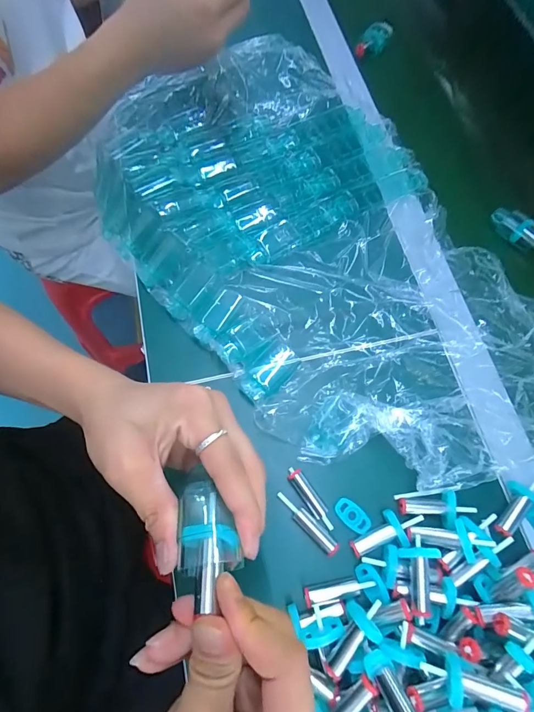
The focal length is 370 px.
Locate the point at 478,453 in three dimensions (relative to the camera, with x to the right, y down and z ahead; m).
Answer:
(0.178, 0.082, 0.311)

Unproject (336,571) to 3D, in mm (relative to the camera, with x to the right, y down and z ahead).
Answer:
(57, 178, 305)

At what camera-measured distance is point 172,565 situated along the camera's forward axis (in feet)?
0.637

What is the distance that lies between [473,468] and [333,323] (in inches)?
6.92

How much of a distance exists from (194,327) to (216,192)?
17.0 cm

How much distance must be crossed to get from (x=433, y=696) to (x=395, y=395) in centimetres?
20.6

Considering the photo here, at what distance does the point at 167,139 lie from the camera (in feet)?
1.489

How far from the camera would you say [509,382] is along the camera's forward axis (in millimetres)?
337

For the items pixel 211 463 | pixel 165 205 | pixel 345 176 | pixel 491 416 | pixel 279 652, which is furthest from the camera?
pixel 345 176

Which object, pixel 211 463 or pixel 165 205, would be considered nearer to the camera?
pixel 211 463

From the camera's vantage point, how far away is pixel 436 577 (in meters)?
0.298

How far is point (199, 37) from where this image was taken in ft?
1.280

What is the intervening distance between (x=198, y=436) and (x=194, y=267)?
224 mm

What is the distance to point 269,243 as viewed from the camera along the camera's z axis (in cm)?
40.2

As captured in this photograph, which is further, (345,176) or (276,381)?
(345,176)

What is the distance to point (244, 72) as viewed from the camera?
0.489 metres

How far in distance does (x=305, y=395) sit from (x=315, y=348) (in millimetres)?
49

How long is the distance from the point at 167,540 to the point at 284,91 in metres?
0.556

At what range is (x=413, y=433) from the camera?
12.34 inches

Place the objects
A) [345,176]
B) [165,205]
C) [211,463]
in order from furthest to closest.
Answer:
[345,176]
[165,205]
[211,463]

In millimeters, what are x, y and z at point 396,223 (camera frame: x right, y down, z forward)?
(141, -145, 404)

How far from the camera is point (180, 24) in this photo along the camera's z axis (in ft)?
1.236

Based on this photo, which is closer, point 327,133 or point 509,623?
point 509,623
